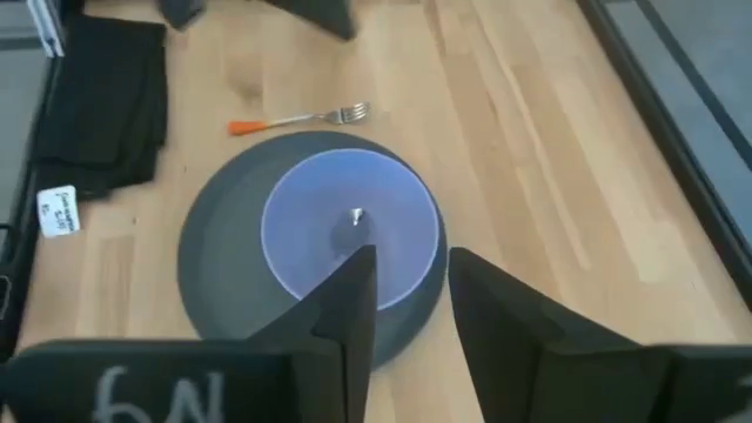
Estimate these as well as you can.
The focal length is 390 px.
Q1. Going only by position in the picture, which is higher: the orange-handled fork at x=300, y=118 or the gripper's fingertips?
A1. The orange-handled fork at x=300, y=118

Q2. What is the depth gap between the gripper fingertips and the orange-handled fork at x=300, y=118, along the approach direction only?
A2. 38.2 cm

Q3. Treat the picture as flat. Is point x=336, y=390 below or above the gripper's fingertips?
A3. Below

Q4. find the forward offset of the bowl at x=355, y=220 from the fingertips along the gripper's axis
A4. 27.5 cm

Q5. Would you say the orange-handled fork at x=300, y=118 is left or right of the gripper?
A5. Left

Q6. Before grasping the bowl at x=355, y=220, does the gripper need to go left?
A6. Yes

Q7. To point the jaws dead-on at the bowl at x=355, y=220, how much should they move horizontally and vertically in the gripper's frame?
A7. Left: 3.4 cm, then down: 9.4 cm

